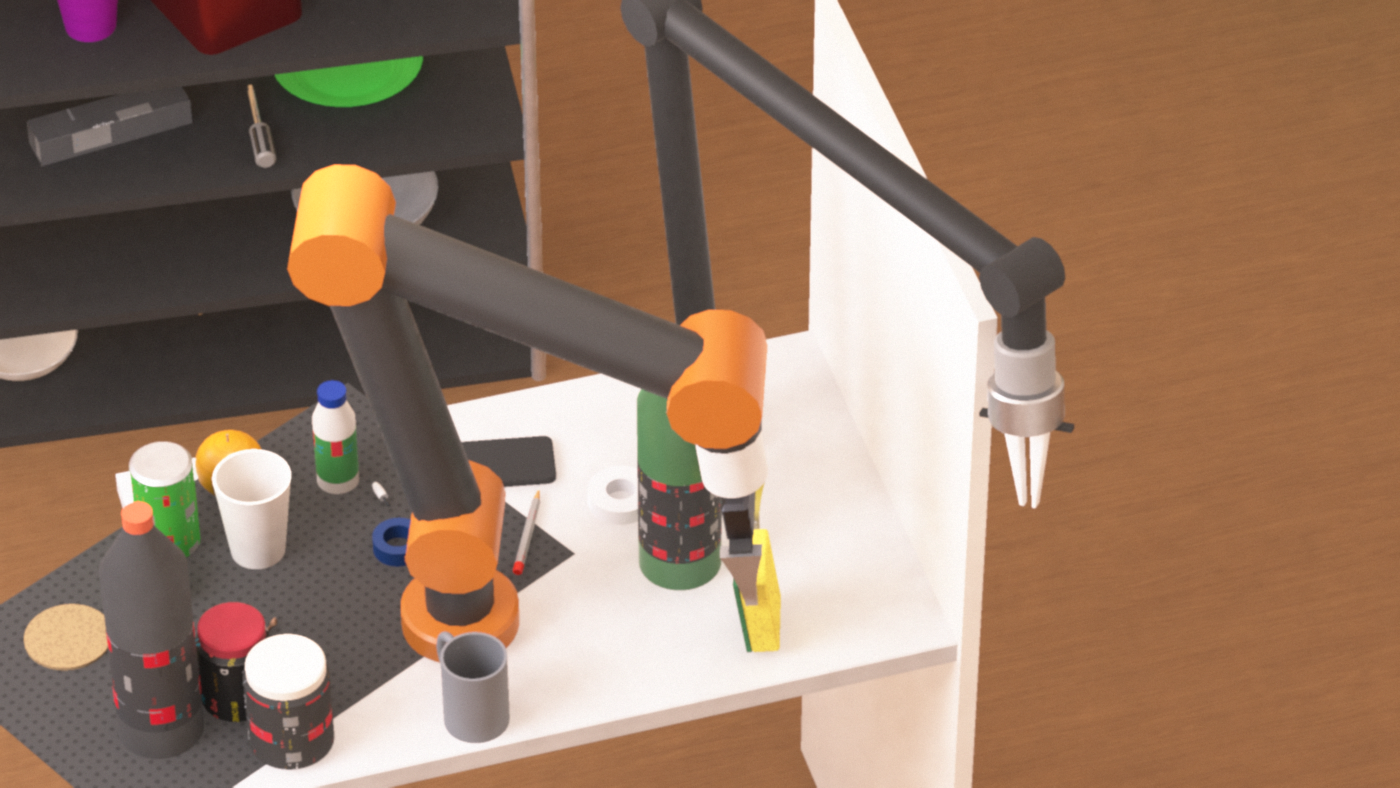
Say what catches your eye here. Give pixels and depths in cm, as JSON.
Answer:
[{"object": "can", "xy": [168, 491], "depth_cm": 516.6}, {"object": "coaster", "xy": [66, 637], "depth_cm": 515.9}]

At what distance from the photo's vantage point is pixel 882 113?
505.6cm

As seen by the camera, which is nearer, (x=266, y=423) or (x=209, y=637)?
(x=209, y=637)

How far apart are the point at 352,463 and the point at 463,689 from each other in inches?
15.47

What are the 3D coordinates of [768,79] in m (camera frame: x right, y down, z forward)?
(0.068, -0.312, 4.915)

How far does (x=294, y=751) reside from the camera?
5.004 m

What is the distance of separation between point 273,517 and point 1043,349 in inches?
34.88

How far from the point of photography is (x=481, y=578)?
16.580ft

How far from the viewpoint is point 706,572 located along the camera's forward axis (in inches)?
205.08

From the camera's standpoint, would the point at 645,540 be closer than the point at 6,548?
Yes

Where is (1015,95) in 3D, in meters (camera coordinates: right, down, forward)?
(0.438, -0.414, 6.879)

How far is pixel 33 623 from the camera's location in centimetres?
517.3

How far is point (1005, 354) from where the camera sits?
479.3cm

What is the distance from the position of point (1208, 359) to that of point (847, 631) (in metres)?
1.448

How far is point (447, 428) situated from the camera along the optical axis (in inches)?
195.46

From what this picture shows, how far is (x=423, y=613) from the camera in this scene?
514.0cm

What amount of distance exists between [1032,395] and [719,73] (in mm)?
462

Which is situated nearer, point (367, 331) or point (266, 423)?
point (367, 331)
